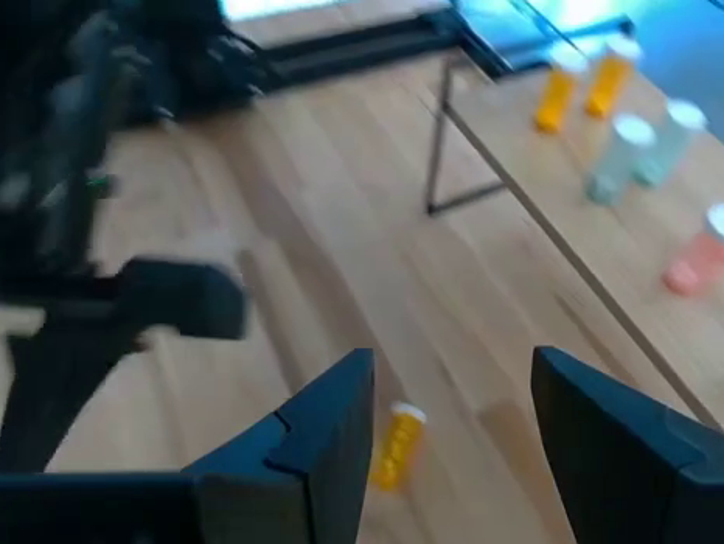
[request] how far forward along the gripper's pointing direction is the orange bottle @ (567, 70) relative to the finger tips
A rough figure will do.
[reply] 0.31 m.
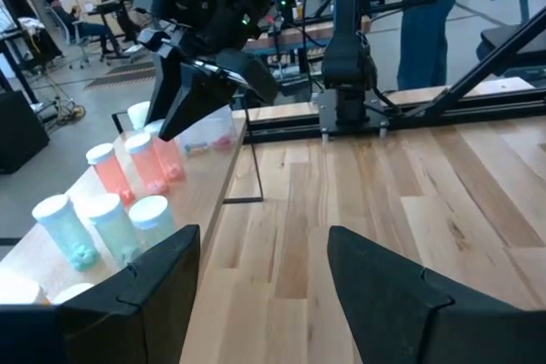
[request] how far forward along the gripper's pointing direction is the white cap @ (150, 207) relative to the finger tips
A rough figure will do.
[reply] 0.11 m.
